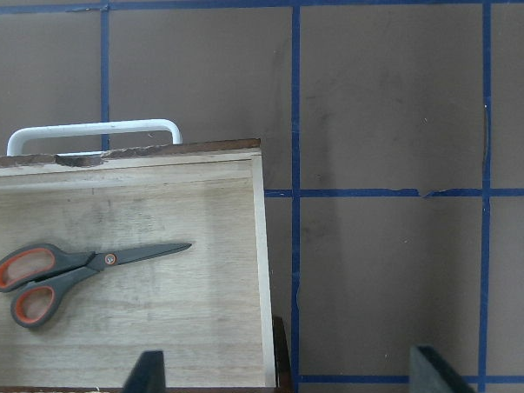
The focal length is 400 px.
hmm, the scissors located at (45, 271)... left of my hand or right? Left
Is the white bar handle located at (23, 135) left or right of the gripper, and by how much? Left 0.23 metres
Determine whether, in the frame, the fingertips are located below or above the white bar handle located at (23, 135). Below
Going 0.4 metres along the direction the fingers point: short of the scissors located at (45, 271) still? No
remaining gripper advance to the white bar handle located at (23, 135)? 0.23 metres
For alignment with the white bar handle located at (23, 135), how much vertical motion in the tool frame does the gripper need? Up 0.11 metres
